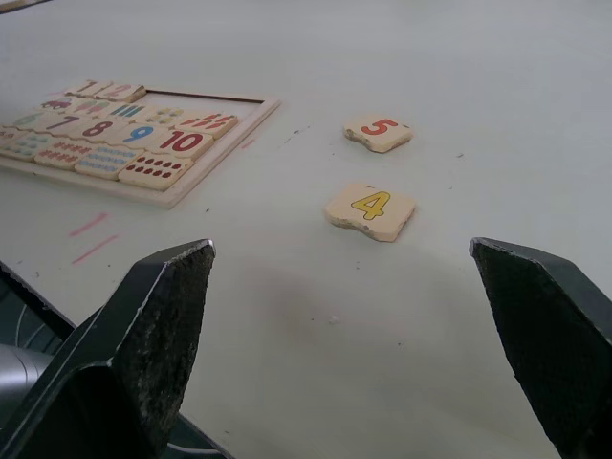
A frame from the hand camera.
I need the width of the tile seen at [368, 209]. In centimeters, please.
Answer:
About 3.6 centimeters
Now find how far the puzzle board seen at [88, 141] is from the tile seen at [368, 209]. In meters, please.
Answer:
About 0.198 meters
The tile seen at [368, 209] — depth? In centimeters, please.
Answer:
About 16.7 centimeters
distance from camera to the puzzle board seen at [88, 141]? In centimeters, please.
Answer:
About 24.8 centimeters
